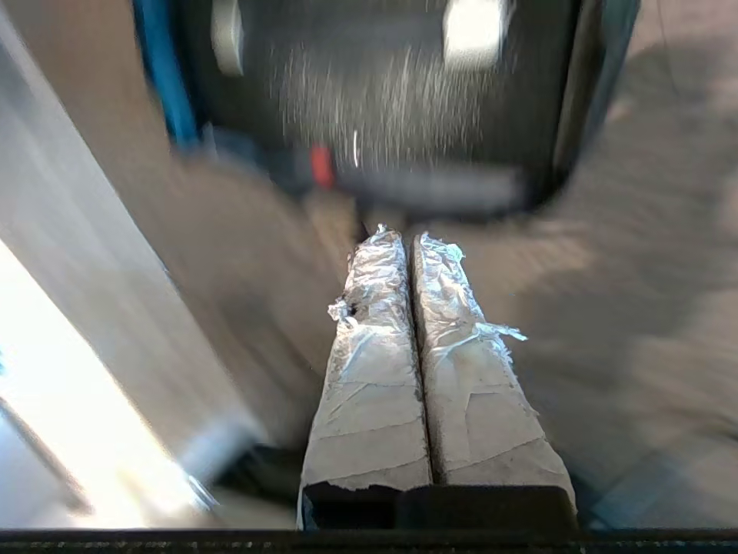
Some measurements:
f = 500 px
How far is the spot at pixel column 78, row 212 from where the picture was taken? Close to 79.4 centimeters.
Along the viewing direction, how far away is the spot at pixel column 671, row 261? That's 38.6 centimeters.
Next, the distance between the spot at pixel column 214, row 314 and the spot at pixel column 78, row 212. Best guess: 28.9 centimeters.
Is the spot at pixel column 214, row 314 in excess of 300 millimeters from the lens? yes
